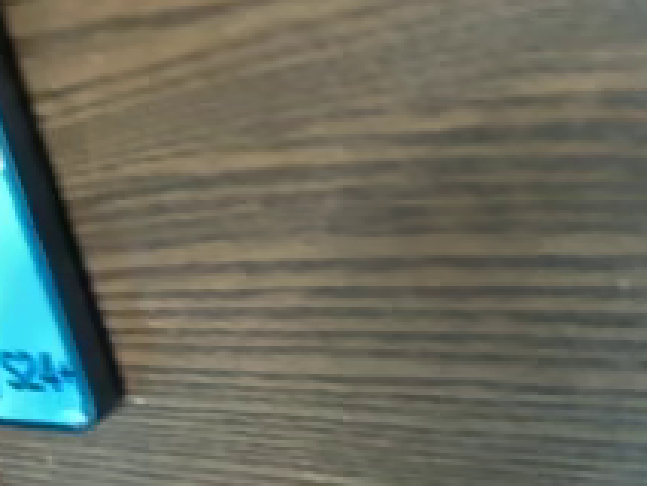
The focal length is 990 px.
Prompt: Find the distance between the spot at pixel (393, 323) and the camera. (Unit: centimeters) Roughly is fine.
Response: The spot at pixel (393, 323) sits about 16cm away.

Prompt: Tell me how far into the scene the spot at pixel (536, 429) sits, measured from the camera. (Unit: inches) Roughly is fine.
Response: It's roughly 6in from the lens.

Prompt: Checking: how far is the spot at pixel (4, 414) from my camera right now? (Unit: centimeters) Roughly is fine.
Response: Roughly 23cm.

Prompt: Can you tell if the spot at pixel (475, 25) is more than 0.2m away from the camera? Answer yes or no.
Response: No

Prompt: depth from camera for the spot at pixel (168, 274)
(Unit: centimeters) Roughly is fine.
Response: Close to 19cm.

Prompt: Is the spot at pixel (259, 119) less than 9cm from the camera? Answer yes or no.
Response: No

